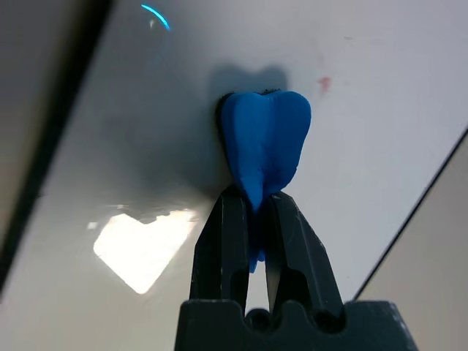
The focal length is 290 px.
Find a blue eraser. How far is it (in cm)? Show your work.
Pixel: (267, 131)
Edge pixels: (263, 93), (269, 194)
Size in pixels = √((269 - 263)² + (194 - 93)²) = 101 px
Real size ≈ 3.9 cm
Depth = focal length · real size / size in pixels = 290 · 3.9 / 101 = 11.2 cm
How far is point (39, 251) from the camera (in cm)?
11.2
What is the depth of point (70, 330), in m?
0.131
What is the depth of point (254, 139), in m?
0.106
